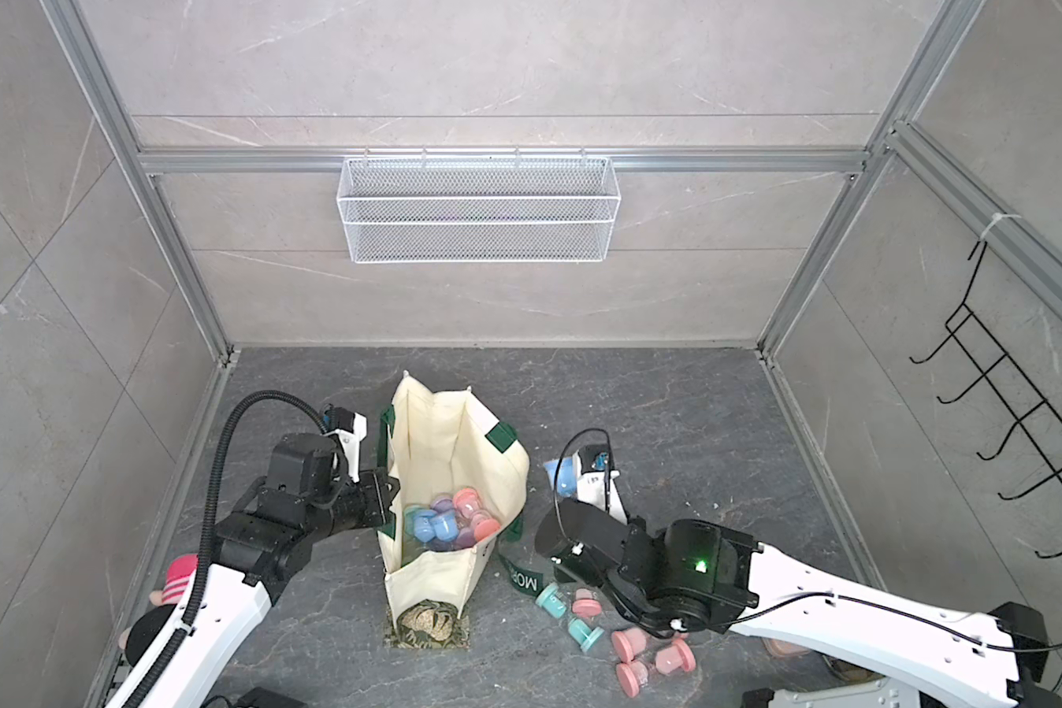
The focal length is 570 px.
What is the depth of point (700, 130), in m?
0.914
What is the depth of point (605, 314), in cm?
122.1
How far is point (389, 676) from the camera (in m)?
0.821
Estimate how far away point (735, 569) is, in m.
0.458
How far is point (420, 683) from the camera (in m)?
0.811
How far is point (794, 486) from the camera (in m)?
1.025
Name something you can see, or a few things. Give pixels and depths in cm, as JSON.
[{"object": "blue hourglass", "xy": [446, 525], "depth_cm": 86.4}, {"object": "pink hourglass in bag", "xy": [468, 502], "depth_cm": 91.5}, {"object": "cream canvas tote bag", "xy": [443, 440], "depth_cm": 96.2}, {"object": "pink hourglass", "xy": [678, 657], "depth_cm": 81.6}, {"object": "white wire mesh basket", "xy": [561, 215], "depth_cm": 90.3}]
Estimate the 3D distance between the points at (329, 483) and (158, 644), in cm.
21.0
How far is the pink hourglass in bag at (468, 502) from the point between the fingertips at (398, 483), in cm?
17.4
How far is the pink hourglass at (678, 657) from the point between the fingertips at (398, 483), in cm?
46.9
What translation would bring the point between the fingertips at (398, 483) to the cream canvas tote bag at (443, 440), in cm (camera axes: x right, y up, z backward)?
5.3, 4.4, -18.4
